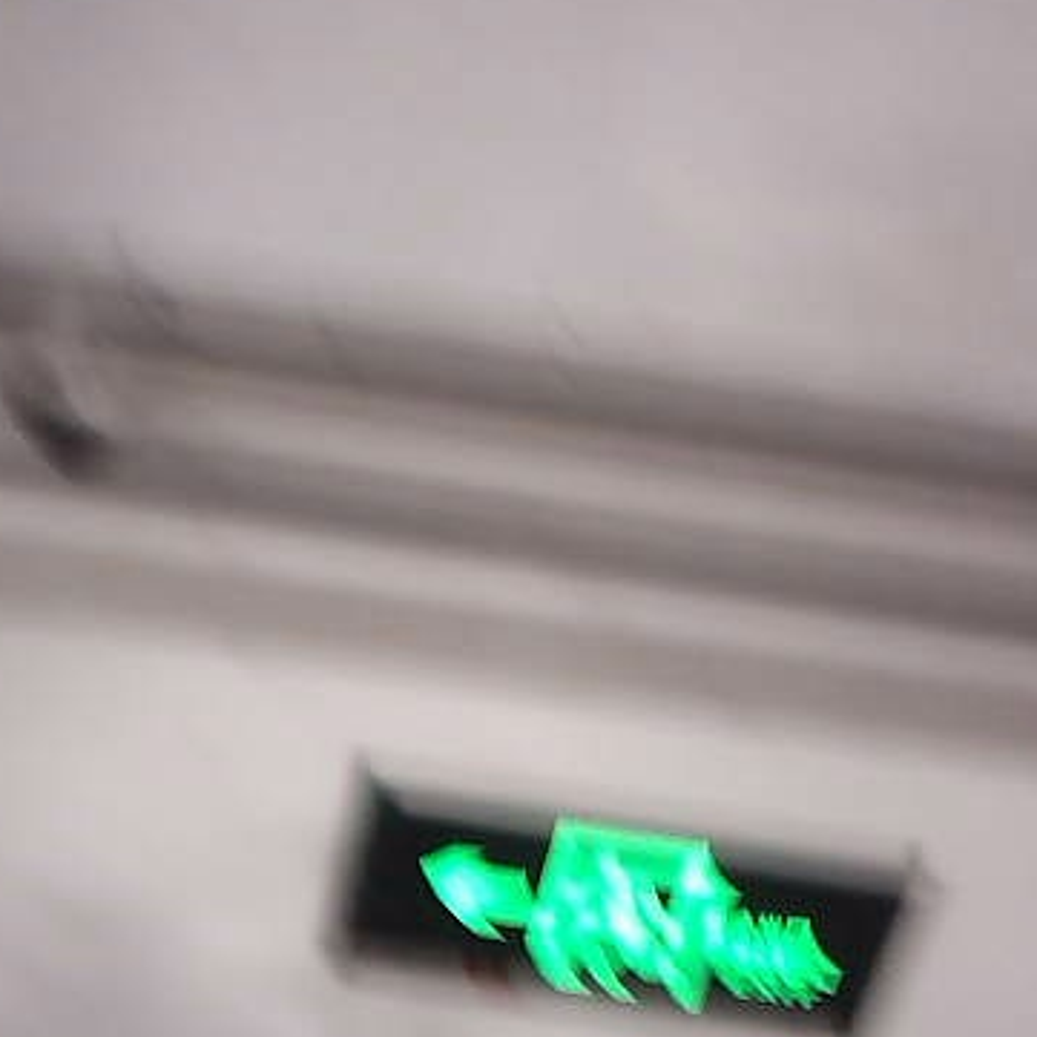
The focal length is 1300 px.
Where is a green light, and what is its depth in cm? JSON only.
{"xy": [642, 906], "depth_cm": 87.9}
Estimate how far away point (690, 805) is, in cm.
85.2
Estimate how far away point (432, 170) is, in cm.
40.2
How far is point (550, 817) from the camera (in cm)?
85.3
